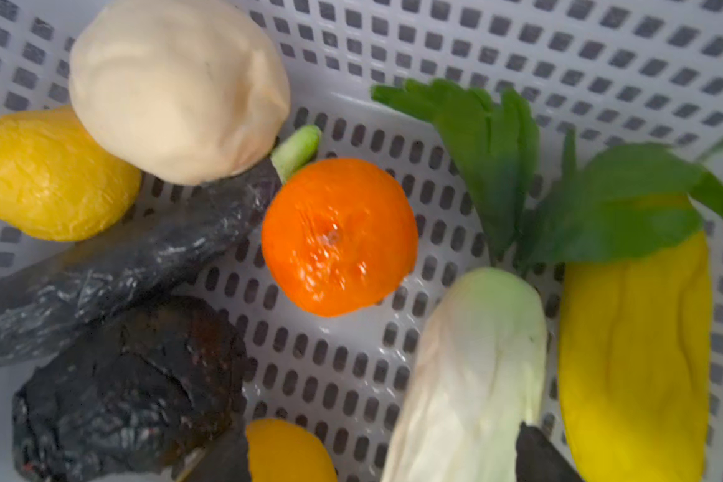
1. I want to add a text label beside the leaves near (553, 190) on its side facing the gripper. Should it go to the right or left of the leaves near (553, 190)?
Left
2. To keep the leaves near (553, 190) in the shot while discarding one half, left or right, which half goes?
Left
